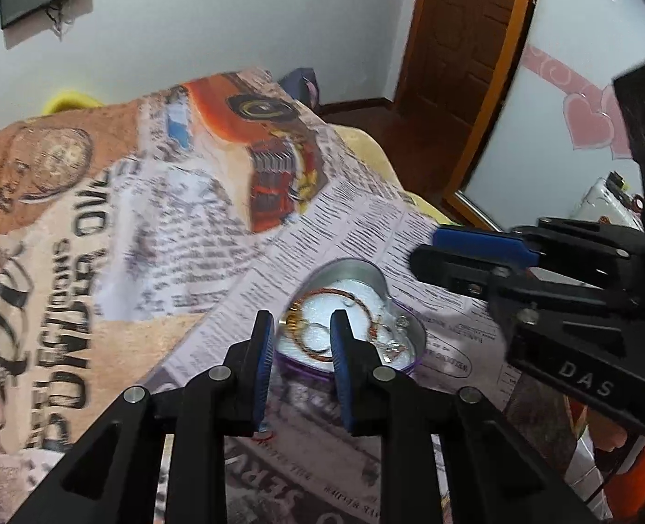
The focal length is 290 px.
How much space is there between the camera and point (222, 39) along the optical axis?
0.965 metres

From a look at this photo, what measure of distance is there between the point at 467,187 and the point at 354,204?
1.101 metres

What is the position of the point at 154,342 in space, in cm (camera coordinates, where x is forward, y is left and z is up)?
(18.4, 12.6, -6.3)

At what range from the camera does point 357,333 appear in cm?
19.1

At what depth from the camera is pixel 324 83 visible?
1.547 metres

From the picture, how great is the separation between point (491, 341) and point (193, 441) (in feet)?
0.744

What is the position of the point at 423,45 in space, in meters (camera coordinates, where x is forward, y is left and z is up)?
(1.429, -0.714, 1.435)

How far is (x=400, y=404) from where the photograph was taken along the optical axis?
0.221 feet

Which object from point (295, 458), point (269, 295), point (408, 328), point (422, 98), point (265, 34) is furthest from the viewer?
point (422, 98)

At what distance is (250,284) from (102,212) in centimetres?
17.4

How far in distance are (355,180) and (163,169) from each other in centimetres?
23.2

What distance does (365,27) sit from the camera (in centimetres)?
134.5

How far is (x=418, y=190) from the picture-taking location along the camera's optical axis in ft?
4.490

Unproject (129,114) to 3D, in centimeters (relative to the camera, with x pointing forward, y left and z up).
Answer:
(48.4, 44.3, 33.8)

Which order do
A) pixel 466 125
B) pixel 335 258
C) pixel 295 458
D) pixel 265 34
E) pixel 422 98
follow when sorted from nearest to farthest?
pixel 295 458, pixel 335 258, pixel 265 34, pixel 466 125, pixel 422 98

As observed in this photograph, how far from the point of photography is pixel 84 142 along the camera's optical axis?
1.076ft

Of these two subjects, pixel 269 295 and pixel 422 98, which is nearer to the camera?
pixel 269 295

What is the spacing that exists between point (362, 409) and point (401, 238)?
0.230m

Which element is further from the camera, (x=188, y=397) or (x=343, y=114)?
(x=343, y=114)

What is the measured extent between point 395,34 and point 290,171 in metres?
1.989

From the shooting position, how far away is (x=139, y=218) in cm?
22.2

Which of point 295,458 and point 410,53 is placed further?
point 410,53

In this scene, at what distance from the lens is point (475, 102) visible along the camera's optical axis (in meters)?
1.381
